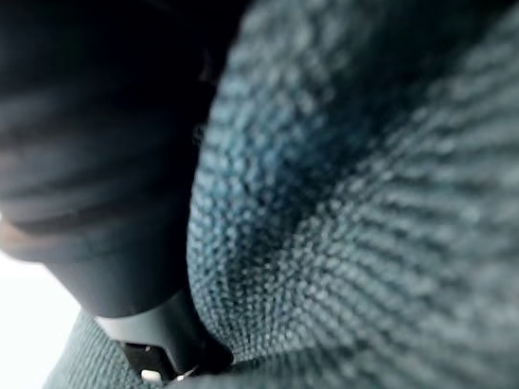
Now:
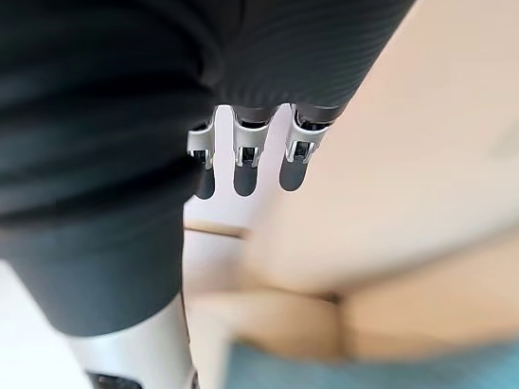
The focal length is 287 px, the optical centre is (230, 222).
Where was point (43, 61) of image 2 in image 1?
on the gripper
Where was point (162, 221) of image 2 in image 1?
on the gripper
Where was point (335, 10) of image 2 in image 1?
moved
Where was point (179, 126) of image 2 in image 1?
on the gripper
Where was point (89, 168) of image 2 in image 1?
on the gripper
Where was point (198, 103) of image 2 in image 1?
on the gripper
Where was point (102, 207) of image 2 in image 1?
on the gripper
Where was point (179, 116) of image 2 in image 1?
on the gripper
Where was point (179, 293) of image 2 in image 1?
on the gripper
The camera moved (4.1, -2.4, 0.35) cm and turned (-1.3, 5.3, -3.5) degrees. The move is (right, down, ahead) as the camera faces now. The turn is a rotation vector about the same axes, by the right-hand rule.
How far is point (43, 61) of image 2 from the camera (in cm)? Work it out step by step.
Match in image 1: it moves with the camera, so can't triangulate
Depth by eye ≈ 4.2 cm
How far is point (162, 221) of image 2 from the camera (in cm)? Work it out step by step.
Match in image 1: it moves with the camera, so can't triangulate
Depth by eye ≈ 6.3 cm
